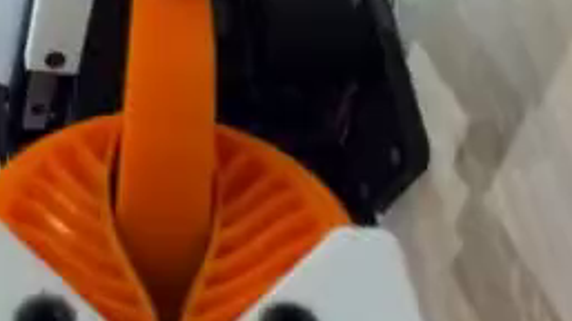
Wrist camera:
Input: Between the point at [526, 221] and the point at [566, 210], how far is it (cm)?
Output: approx 2.5 cm
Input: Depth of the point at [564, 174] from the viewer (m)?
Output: It's roughly 0.325 m from the lens.
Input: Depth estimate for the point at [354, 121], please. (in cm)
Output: Around 46.1 cm.
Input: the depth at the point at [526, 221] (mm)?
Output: About 346 mm from the camera.
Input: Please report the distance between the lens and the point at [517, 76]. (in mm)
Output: It's 350 mm away.
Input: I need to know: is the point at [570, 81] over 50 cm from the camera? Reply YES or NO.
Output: NO
